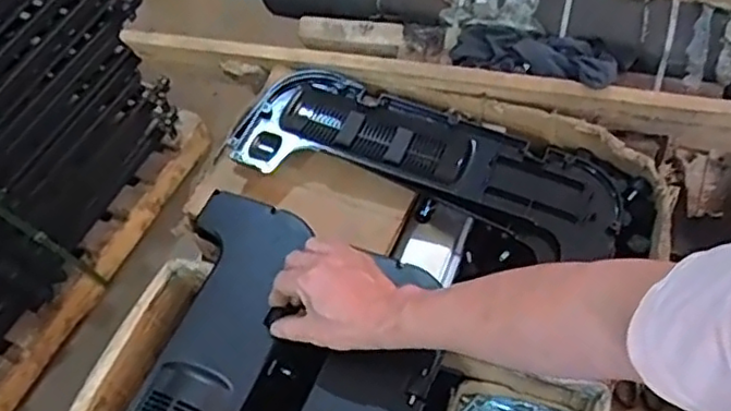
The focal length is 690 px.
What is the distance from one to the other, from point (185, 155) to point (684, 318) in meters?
1.752

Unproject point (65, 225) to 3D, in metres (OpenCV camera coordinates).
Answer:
(-0.735, 0.047, 1.786)

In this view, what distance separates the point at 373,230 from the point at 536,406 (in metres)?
0.296

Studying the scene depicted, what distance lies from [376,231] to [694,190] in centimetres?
51.5

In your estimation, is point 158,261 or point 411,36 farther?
point 158,261

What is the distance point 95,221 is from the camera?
1829mm

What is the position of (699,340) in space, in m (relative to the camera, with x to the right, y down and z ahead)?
(0.171, 0.069, 0.342)

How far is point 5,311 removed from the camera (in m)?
1.689

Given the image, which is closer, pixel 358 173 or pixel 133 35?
pixel 358 173

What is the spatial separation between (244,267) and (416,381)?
25.7cm

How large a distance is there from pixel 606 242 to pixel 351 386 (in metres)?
0.363

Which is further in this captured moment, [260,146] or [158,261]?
[158,261]

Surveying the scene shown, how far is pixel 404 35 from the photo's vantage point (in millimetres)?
1044

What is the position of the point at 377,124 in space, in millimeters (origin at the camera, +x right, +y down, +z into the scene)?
(17, -109, 935)

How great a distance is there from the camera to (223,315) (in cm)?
80.6

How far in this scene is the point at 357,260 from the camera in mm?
717

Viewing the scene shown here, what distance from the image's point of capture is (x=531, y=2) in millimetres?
971

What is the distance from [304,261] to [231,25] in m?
1.568

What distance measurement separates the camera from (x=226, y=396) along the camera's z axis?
2.378ft

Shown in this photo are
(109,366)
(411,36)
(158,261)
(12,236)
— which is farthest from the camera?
(158,261)

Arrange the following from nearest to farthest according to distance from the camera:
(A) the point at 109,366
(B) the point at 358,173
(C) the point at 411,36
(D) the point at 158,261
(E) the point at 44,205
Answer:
1. (A) the point at 109,366
2. (B) the point at 358,173
3. (C) the point at 411,36
4. (E) the point at 44,205
5. (D) the point at 158,261

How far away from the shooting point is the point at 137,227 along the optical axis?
6.200 ft

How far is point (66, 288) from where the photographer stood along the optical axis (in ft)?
5.713
